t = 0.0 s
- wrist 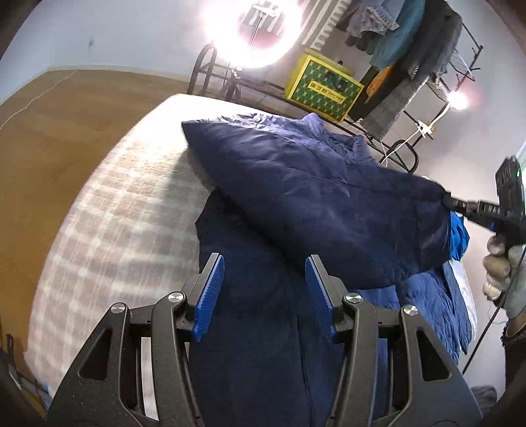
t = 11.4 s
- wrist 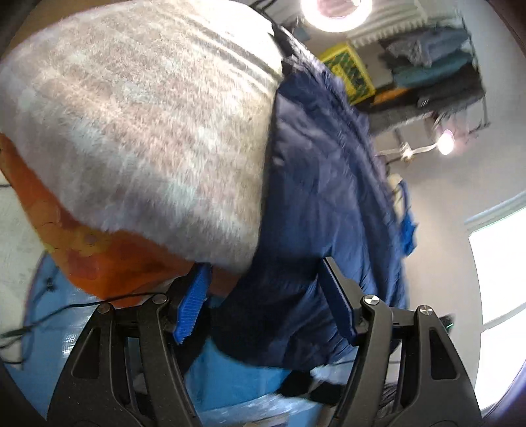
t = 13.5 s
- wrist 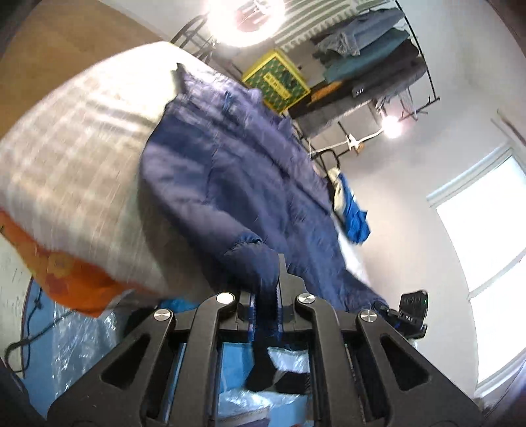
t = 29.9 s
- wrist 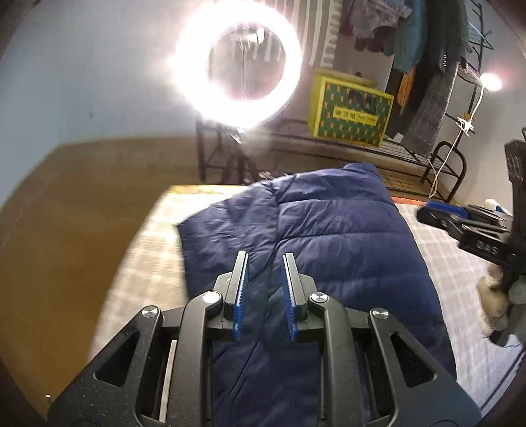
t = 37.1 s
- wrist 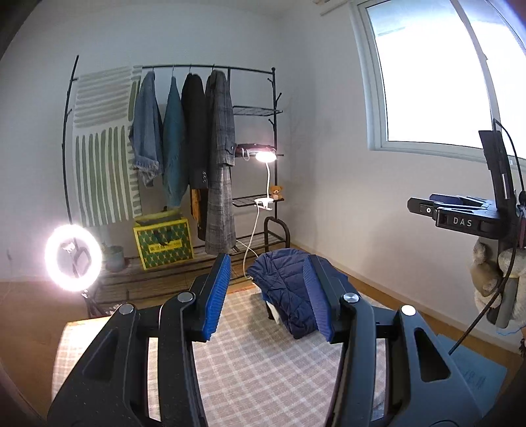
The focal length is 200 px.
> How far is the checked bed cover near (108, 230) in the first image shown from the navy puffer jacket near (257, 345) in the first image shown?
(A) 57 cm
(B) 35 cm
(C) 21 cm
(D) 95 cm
C
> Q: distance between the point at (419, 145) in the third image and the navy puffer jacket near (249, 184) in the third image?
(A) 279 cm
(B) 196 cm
B
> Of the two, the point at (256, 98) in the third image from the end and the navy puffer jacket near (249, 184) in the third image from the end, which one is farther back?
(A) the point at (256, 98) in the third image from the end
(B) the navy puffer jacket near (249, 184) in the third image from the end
A
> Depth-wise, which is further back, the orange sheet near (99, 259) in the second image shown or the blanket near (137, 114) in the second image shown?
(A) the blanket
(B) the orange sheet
B
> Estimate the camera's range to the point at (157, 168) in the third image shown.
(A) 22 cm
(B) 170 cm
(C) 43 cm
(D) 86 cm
A
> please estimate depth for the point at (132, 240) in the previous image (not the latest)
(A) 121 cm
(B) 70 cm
B
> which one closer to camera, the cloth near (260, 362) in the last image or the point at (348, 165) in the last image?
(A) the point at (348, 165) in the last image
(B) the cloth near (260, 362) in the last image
B
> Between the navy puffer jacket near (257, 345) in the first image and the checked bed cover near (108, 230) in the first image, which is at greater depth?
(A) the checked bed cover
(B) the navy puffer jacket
A
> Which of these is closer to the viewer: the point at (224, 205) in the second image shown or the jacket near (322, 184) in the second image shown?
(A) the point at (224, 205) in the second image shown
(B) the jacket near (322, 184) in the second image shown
A
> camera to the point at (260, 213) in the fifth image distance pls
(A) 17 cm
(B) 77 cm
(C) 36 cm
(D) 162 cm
D
